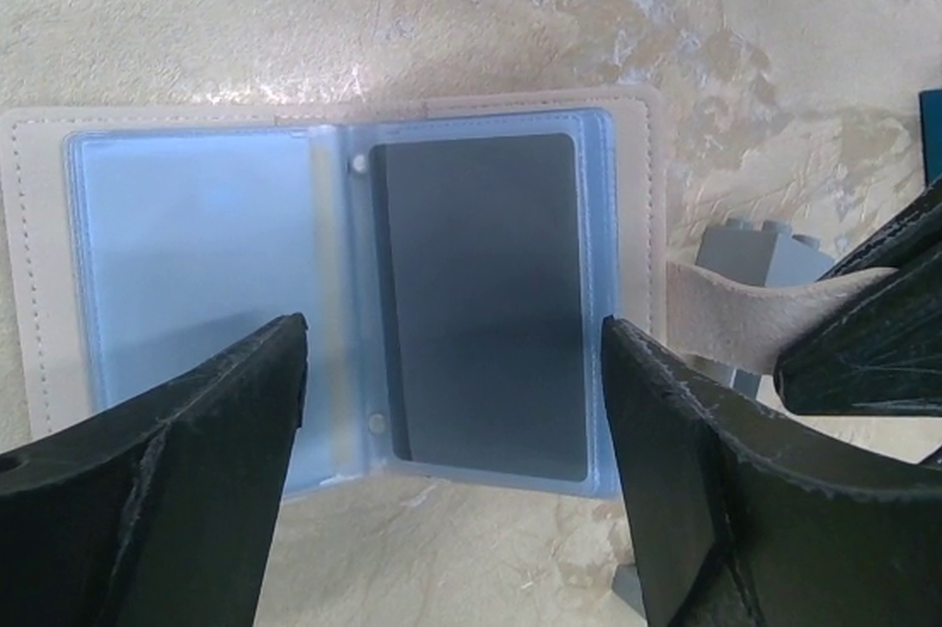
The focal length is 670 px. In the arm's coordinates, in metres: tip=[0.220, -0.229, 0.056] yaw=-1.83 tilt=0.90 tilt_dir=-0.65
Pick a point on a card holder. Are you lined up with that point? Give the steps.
Card holder: at (440, 247)
Where the gripper would land if lowered vertically: (417, 318)
Error right in the picture ≈ 0.005 m
Error up in the picture ≈ 0.018 m
Picture right, in the arm's axes = (cos(yaw), sin(yaw)) = (cos(-1.83), sin(-1.83)) = (-0.256, -0.967)
Picture up, in the arm's axes = (-sin(yaw), cos(yaw)) = (0.967, -0.256)
Move = error right × picture right + error up × picture up = 0.005 × (-0.256, -0.967) + 0.018 × (0.967, -0.256) = (0.016, -0.009) m
New position = tip + move = (0.220, -0.229) + (0.016, -0.009) = (0.236, -0.238) m
Distance to move = √(0.016² + (-0.009)²) = 0.018 m
Lined up (within 0.02 m)? 0.018 < 0.02, so yes
